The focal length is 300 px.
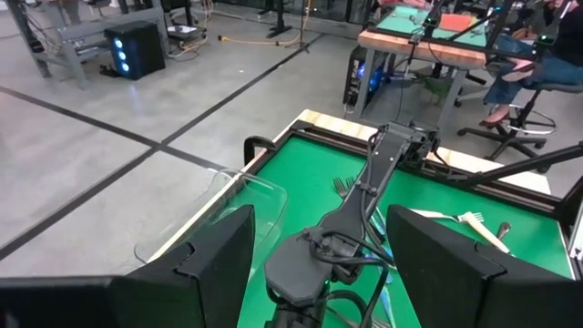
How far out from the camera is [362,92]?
2310mm

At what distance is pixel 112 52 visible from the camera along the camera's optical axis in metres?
2.953

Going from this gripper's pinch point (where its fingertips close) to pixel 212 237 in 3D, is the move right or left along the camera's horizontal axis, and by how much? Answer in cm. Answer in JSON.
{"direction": "left", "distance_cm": 3.2}

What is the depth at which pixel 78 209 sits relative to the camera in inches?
66.84

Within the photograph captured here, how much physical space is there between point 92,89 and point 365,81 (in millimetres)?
2593

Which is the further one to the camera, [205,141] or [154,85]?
[154,85]

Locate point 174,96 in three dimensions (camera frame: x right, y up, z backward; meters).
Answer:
(-1.170, 0.689, -2.863)

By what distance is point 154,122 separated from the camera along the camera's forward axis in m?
2.478

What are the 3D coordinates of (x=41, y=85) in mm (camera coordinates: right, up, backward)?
(-2467, 796, -2844)

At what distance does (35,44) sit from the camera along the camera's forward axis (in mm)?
2838

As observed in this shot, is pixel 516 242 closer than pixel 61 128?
Yes

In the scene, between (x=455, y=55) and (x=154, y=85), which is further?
(x=154, y=85)

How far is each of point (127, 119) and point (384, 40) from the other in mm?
2118

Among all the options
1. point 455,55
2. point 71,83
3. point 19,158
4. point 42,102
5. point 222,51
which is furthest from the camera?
point 222,51

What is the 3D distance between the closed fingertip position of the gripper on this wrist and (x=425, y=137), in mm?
446

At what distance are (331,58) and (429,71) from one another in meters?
1.273

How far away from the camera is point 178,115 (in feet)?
8.464

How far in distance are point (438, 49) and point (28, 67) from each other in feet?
12.991

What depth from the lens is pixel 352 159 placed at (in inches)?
33.58

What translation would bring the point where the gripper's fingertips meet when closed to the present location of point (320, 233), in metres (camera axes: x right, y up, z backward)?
(0.017, -0.053, -0.207)

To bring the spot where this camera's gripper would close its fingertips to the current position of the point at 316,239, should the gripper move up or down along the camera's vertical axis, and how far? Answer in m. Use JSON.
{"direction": "down", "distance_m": 0.057}

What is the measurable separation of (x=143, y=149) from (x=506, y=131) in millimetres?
2968

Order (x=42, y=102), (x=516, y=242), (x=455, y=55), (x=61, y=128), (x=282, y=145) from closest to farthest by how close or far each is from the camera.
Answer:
(x=516, y=242)
(x=282, y=145)
(x=455, y=55)
(x=61, y=128)
(x=42, y=102)

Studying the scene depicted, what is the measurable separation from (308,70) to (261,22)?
84.64 inches

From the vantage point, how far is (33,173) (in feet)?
6.246

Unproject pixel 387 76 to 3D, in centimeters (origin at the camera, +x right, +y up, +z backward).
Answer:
(91.8, 89.6, -290.4)

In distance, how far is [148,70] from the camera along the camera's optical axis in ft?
10.417
